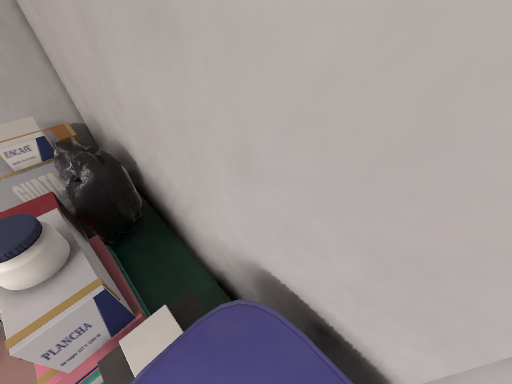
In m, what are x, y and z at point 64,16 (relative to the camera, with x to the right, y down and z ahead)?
(-0.471, -0.432, 0.558)

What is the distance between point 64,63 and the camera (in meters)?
0.889

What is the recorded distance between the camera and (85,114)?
1185mm

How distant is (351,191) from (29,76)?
1639 mm

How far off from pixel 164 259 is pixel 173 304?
298mm

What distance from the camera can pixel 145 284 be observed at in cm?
75.0

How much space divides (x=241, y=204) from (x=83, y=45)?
59.6 centimetres

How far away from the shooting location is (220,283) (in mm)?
772

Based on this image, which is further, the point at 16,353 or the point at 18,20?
the point at 18,20

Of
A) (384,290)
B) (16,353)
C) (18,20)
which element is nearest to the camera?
(384,290)

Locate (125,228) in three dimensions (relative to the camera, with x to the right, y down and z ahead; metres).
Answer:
(-0.487, 0.136, 0.845)

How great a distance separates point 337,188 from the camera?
0.195 m

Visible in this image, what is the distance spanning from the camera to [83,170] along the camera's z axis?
2.198ft

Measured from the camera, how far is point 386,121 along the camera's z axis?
0.141m

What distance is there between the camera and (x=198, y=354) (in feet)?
0.930

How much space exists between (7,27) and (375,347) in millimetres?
1723

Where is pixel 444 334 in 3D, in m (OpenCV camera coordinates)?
(0.157, 0.119, 0.189)

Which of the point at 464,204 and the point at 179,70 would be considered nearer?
the point at 464,204

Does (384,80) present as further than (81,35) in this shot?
No

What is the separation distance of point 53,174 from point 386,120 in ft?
3.469

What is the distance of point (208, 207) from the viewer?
47.1 cm

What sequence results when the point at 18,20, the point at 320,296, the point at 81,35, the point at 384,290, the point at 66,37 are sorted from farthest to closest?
the point at 18,20, the point at 66,37, the point at 81,35, the point at 320,296, the point at 384,290
